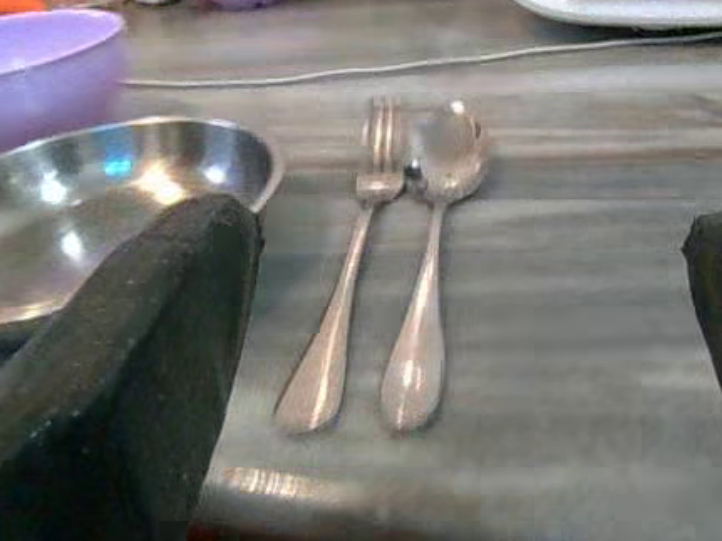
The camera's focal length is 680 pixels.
### Need depth of pixel 406,521 from the camera.
A. 0.352 metres
B. 0.681 metres
C. 0.182 metres
C. 0.182 metres

### Need depth of pixel 593,494 from the camera.
A. 0.060 metres
B. 0.102 metres
C. 0.175 metres
D. 0.035 metres
C. 0.175 metres

### Need depth of pixel 91,123 from the camera.
A. 0.538 metres
B. 0.378 metres
B. 0.378 metres

### Need depth of pixel 501,267 from the camera.
A. 0.128 metres
B. 0.063 metres
C. 0.261 metres
C. 0.261 metres

### Need depth of pixel 498,233 from the camera.
A. 0.137 metres
B. 0.281 metres
B. 0.281 metres

### Need depth of pixel 500,101 from the camera.
A. 0.872 metres
B. 0.401 metres
B. 0.401 metres

### How far back from the lens is pixel 456,463?
A. 0.088 metres
B. 0.191 metres
B. 0.191 metres

